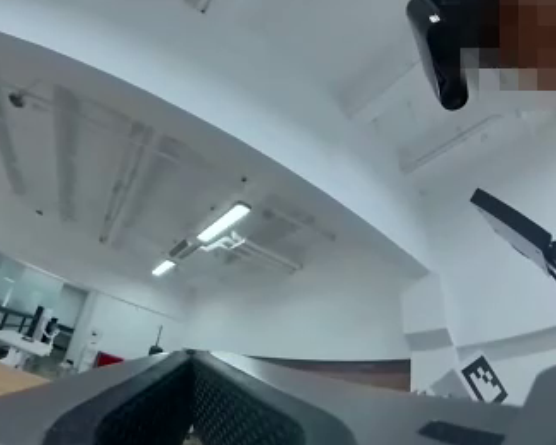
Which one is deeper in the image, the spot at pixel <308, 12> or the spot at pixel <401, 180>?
the spot at pixel <401, 180>
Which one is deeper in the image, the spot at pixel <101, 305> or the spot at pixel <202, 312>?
the spot at pixel <202, 312>
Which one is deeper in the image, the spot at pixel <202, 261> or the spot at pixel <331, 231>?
the spot at pixel <202, 261>
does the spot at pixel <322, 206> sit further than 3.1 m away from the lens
no
